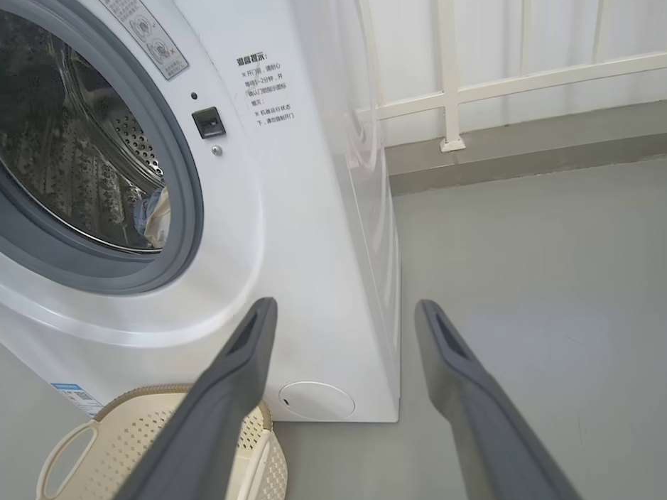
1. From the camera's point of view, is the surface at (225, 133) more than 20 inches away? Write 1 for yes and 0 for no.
0
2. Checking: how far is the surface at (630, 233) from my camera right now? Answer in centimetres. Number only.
72.7
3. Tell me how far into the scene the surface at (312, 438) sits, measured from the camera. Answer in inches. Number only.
20.4
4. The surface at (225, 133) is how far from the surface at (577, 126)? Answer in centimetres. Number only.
114.0
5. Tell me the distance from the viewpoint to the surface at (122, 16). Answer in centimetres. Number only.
24.1
